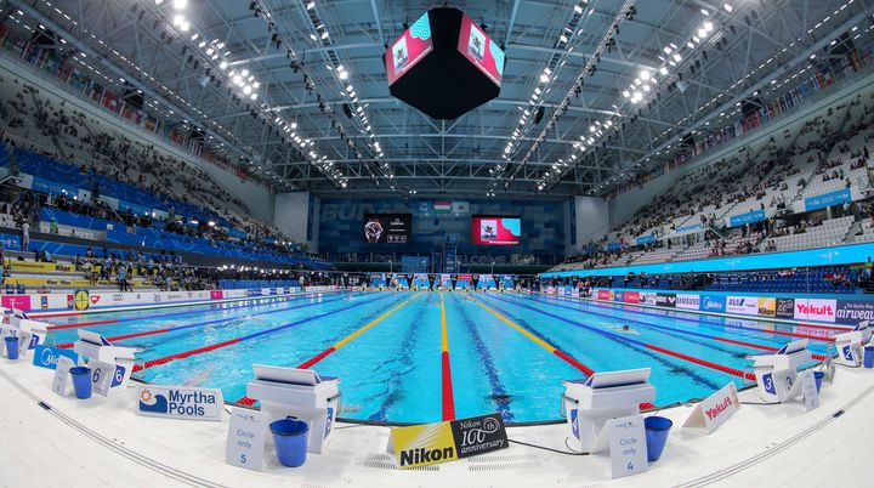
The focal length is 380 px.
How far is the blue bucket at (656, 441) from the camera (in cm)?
236.9
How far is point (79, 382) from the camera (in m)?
3.334
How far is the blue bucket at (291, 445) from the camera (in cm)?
224.8
